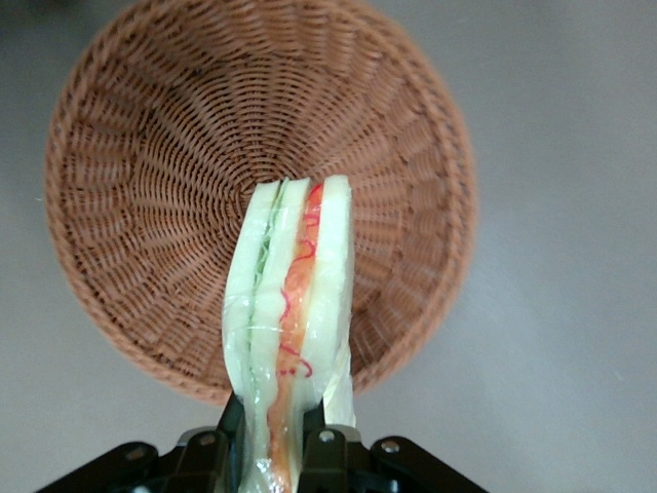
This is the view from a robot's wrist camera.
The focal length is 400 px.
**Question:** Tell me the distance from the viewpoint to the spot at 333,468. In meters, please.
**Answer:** Around 0.097 metres.

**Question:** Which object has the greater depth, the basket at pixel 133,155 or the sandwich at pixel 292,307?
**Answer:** The basket.

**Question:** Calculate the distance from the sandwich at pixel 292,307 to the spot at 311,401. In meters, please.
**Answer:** Around 0.032 metres.

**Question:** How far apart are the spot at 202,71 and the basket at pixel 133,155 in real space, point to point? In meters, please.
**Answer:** Around 0.085 metres.

